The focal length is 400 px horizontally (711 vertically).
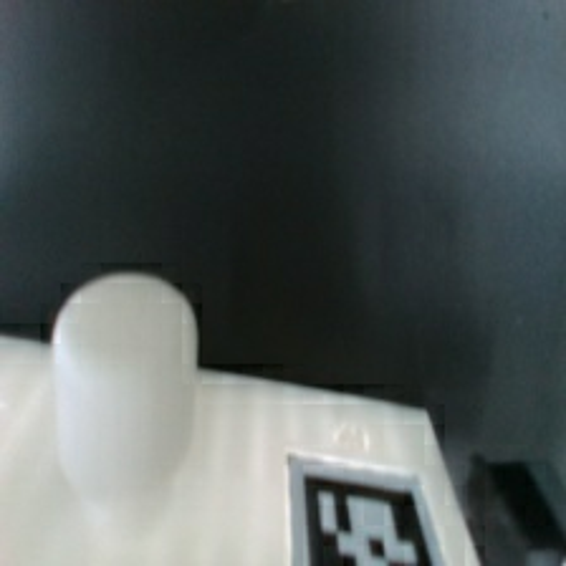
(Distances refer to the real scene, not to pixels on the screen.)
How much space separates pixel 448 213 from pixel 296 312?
3.2cm

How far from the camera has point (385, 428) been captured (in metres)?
0.083

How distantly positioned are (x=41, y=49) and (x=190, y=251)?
1.27 inches

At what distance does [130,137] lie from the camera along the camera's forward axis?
74 millimetres

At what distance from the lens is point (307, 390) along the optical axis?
0.086m

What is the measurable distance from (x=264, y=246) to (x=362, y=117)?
0.023m

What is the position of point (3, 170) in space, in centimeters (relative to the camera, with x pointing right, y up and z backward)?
(-5.3, 1.1, -7.5)

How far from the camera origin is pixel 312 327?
0.083m

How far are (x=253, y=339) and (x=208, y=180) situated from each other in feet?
0.068

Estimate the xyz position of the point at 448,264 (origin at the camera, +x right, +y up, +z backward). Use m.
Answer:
(0.032, 0.002, -0.080)

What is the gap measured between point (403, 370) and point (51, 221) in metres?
0.072

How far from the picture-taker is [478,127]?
0.245 feet

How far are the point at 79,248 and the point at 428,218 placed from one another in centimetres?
6.8

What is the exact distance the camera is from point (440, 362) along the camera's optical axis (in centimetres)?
8.5

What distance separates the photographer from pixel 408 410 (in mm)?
87

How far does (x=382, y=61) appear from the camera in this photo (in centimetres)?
7.2

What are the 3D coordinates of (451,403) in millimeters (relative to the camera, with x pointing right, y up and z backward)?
(36, -15, -87)

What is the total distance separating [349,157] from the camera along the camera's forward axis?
7.6 centimetres
